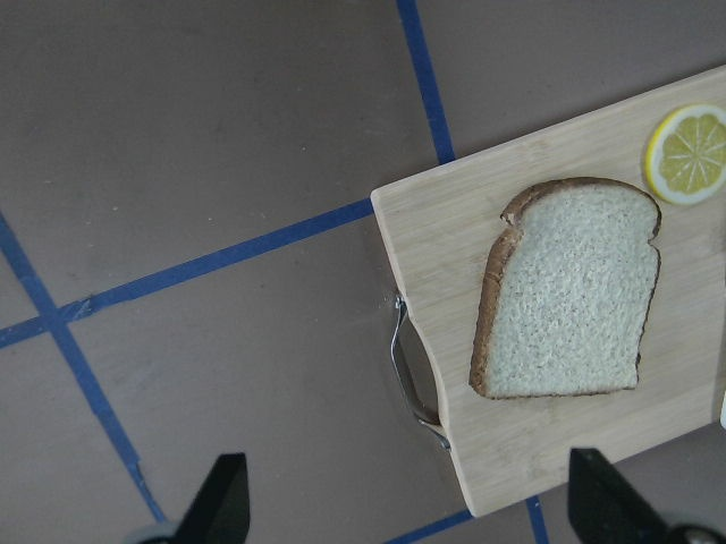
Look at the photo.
finger alignment to the bread: right: 10.7 centimeters and up: 4.0 centimeters
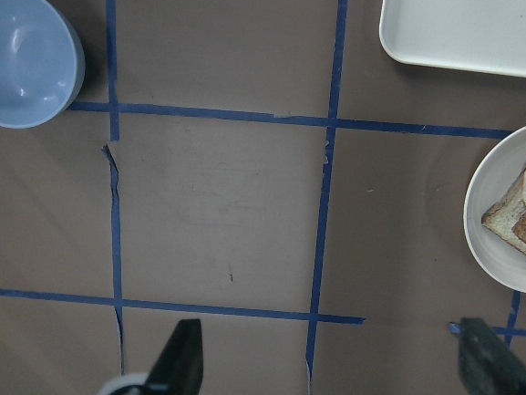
finger alignment to the plate at (507, 160): right: 21.9 centimeters and up: 4.2 centimeters
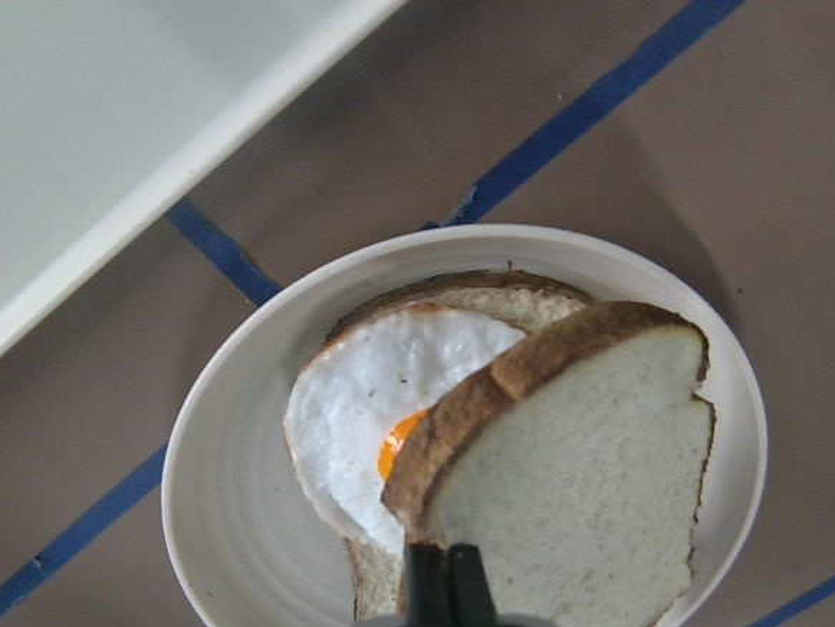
finger alignment to the fried egg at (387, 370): left: 1.3 centimeters and up: 4.6 centimeters
